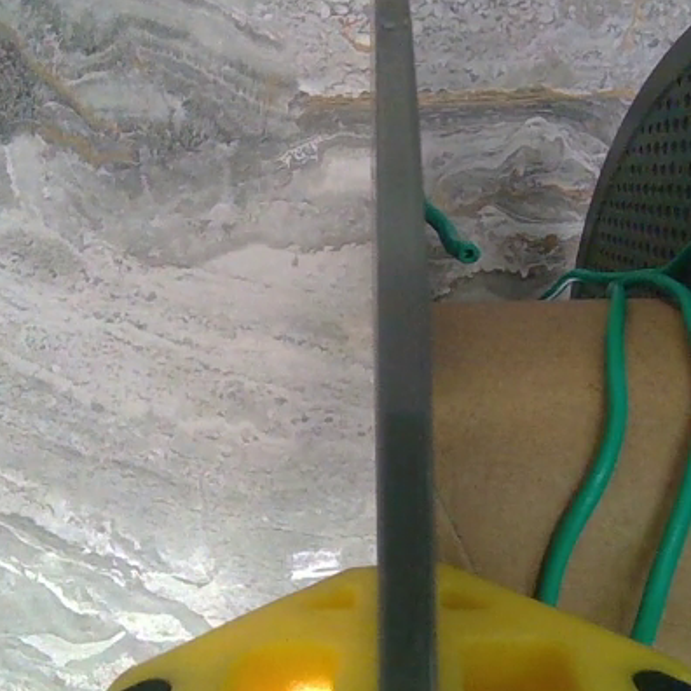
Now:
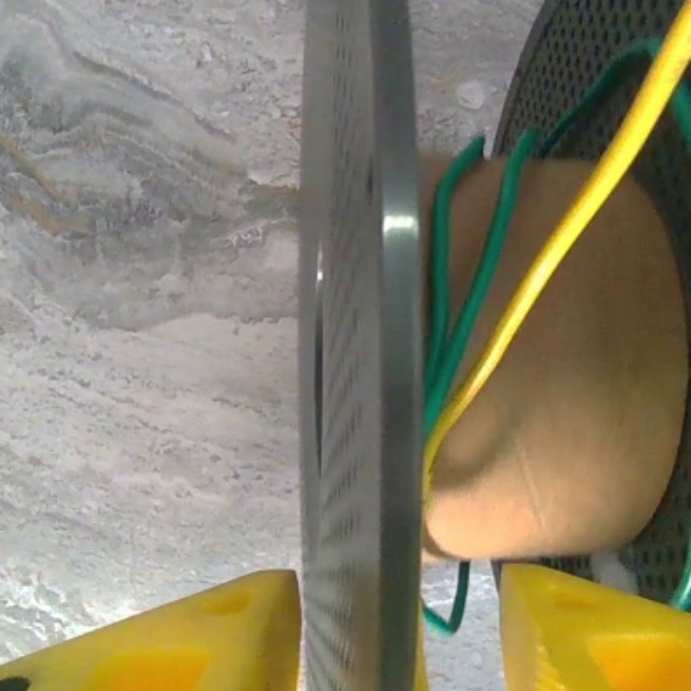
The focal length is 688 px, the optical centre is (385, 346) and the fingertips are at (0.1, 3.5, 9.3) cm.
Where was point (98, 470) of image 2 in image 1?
[162, 415]
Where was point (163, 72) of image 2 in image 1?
out of view
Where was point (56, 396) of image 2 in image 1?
[114, 340]
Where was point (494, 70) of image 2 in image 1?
out of view
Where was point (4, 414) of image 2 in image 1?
[63, 360]
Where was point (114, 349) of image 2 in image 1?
[168, 288]
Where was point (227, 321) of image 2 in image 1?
[285, 252]
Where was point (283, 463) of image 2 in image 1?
[354, 404]
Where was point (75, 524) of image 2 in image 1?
[143, 471]
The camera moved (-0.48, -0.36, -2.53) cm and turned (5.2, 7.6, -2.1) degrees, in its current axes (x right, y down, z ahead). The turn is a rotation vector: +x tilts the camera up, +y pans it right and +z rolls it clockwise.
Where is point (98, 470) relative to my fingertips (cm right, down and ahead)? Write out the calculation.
Match in image 1: (162, 415)
Lens distortion: small
Without the rotation = (162, 415) rotated by (-5.2, -7.6, 2.1) degrees = (48, 474)
Shift in x = 48 - 98 = -50 px
Pixels from centre = 48 - 385 = -337 px
Depth = (focal length * move right - pixels from centre * move ahead) / shift = (688 * (-0.48) - (-337) * (-2.53)) / (-50) = (-330.24 - 852.61) / (-50) = -1182.85 / (-50) = 23.7 cm
Right of the camera = (x - centre x) * depth / focal length = (98 - 385) * 23.7 / 688 = -9.9 cm
Down from the camera = (y - centre y) * depth / focal length = (470 - 346) * 23.7 / 688 = 4.3 cm
Offset = (right, down, depth) - fingertips = (-9.9, 4.3, 23.7) - (0.1, 3.5, 9.3) = (-10.0, 0.8, 14.4) cm
Would the fingertips close on that exact spot? no
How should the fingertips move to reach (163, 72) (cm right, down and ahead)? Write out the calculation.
Match in image 1: out of view, so can't triangulate
Depth ~ 23.4 cm
Right of the camera = (x - centre x) * depth / focal length = (163 - 385) * 23.4 / 688 = -7.6 cm
Down from the camera = (y - centre y) * depth / focal length = (72 - 346) * 23.4 / 688 = -9.3 cm
Offset = (right, down, depth) - fingertips = (-7.6, -9.3, 23.4) - (0.1, 3.5, 9.3) = (-7.7, -12.8, 14.1) cm
Would the fingertips close on that exact spot? no
